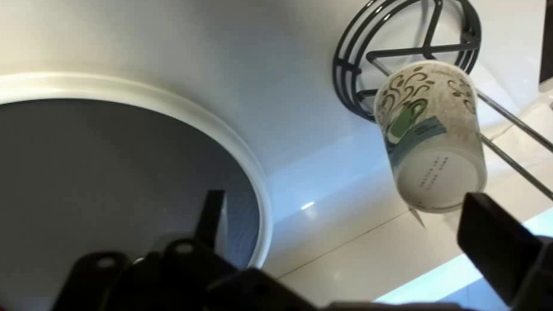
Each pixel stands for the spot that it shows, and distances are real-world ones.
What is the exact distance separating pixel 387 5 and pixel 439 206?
21.1 centimetres

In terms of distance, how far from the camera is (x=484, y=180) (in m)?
0.306

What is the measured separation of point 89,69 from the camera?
382 mm

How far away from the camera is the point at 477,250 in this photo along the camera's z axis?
5.91 inches

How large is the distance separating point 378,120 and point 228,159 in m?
0.170

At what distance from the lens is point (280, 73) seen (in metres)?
0.448

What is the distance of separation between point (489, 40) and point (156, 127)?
0.386m

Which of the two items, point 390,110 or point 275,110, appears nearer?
point 390,110

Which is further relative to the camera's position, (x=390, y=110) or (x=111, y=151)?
(x=111, y=151)

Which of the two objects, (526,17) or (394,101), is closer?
(394,101)

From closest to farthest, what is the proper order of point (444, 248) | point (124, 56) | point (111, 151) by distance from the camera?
point (124, 56)
point (111, 151)
point (444, 248)

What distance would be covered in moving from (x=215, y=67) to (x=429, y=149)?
0.714ft

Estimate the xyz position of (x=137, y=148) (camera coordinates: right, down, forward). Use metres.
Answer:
(-0.138, -0.007, 0.428)

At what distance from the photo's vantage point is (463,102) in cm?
33.7

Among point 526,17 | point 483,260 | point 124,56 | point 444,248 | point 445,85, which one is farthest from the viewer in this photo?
point 444,248

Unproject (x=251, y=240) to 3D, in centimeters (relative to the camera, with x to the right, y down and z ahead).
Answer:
(-3.3, 11.0, 56.4)

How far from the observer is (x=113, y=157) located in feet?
1.396

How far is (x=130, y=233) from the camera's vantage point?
48.9 centimetres

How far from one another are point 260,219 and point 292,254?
0.417 feet

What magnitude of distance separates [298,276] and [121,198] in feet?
1.061

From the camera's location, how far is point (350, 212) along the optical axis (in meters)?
0.628

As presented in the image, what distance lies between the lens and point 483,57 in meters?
0.523

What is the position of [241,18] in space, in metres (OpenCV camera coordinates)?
(-0.033, -0.125, 0.399)
